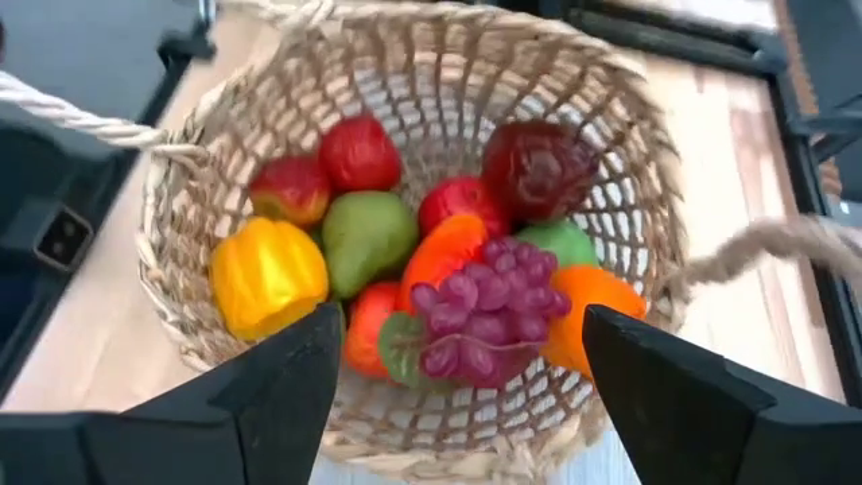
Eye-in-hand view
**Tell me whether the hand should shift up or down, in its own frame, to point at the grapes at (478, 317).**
down

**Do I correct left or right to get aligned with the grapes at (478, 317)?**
right

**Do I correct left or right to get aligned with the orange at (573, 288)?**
right

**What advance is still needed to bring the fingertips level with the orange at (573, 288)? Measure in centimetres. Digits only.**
16.0

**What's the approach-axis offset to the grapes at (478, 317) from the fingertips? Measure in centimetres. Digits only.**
11.6

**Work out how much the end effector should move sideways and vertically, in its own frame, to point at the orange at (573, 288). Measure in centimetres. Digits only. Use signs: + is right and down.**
[8.3, 7.1]

